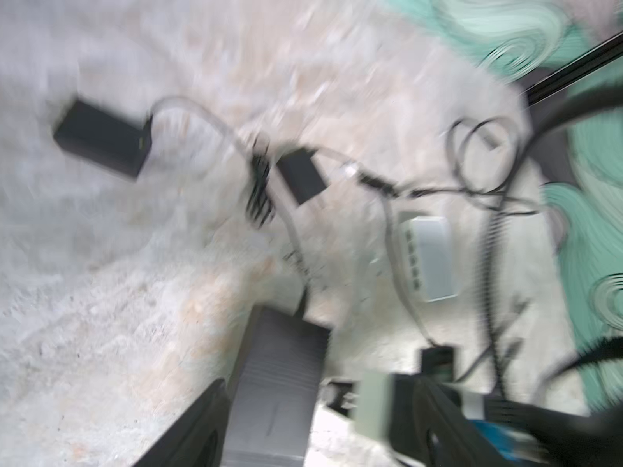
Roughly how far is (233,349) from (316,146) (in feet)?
0.747

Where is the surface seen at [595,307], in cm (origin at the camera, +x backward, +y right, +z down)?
(-55.4, 63.4, 15.4)

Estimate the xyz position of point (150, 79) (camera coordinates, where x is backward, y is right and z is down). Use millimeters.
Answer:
(-250, -148, -132)

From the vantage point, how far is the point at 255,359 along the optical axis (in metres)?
0.190

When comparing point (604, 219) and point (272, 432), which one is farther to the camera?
point (604, 219)

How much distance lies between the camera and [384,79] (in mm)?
413

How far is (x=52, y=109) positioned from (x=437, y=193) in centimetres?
45.2

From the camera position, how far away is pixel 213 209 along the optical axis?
0.250 m

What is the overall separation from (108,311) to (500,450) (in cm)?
27.4

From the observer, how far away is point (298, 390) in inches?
7.78

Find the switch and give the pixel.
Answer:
[276,388]

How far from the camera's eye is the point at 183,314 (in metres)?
0.221

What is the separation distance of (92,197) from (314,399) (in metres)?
0.225

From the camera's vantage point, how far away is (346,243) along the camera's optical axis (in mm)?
312

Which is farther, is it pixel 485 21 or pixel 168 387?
pixel 485 21

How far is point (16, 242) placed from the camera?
18.6 cm

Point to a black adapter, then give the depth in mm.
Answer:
(100,139), 200 mm

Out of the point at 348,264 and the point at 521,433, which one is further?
the point at 348,264

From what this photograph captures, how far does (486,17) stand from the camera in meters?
0.515
